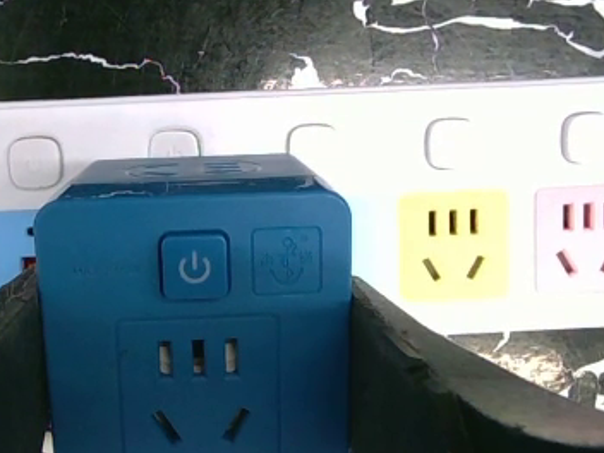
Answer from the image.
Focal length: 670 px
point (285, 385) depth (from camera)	13.0 centimetres
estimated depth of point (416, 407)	9.9 centimetres
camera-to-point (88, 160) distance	19.3 centimetres
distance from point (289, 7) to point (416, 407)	16.3 centimetres
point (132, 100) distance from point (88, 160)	2.2 centimetres
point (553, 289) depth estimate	22.0 centimetres
